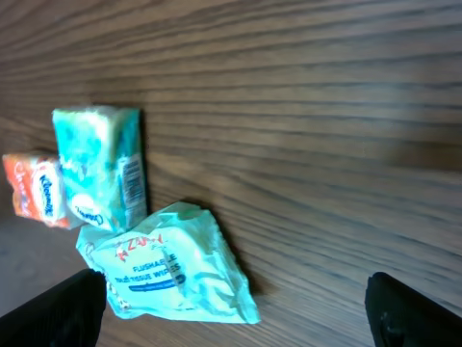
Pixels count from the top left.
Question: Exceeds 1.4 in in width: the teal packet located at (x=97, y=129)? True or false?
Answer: true

